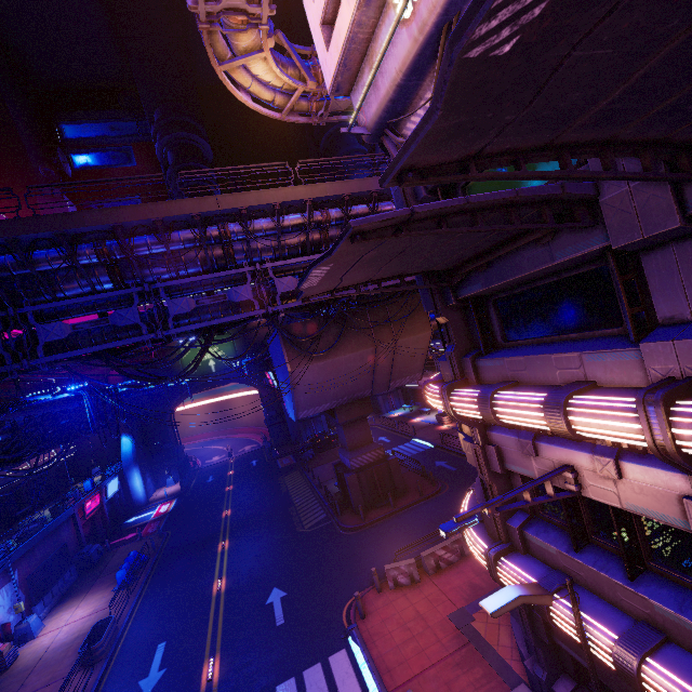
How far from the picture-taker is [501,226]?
493cm

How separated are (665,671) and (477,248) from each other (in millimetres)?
7995

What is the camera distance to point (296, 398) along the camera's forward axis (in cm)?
2231

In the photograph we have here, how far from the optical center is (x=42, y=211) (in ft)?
144

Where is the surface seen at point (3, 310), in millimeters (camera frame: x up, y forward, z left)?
(1506, 14828, 14666)

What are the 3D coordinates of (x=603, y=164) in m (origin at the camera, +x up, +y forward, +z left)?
(1.97, 3.77, -2.81)

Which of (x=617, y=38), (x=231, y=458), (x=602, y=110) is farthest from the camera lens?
(x=231, y=458)

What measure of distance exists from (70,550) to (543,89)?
1507 inches

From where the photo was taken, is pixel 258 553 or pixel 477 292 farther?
pixel 258 553

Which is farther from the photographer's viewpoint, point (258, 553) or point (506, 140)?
point (258, 553)

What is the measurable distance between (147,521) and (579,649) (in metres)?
38.0

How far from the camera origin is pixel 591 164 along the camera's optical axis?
527 cm

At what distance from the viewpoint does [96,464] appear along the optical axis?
42.2 metres

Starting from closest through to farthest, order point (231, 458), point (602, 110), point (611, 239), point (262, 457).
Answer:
point (602, 110) → point (611, 239) → point (262, 457) → point (231, 458)

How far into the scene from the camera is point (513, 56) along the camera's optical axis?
195 cm

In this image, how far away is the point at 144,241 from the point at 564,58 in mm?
16493

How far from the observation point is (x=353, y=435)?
82.7 feet

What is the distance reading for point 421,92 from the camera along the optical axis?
8055 mm

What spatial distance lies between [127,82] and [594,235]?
84.8 m

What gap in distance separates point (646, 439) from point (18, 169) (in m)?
73.1

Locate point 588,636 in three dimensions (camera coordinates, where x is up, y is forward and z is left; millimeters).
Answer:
(-5710, 6805, -4774)

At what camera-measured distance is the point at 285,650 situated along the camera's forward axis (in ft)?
47.3

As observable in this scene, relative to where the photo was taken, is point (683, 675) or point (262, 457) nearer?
point (683, 675)
